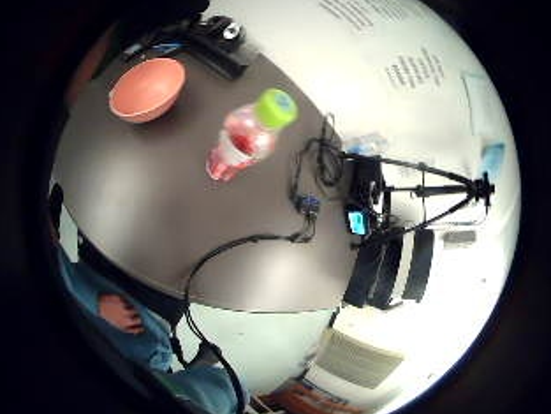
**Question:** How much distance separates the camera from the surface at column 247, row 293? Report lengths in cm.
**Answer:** It's about 29.2cm away.

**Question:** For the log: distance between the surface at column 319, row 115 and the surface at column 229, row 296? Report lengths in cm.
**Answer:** approx 67.8cm

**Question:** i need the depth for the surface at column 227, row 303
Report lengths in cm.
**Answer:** The depth is 26.2cm.

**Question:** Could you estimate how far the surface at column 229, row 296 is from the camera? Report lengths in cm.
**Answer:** The depth is 26.7cm.

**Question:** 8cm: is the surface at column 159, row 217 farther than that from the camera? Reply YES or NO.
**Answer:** YES

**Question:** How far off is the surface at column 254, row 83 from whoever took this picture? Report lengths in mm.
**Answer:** Maybe 296mm.

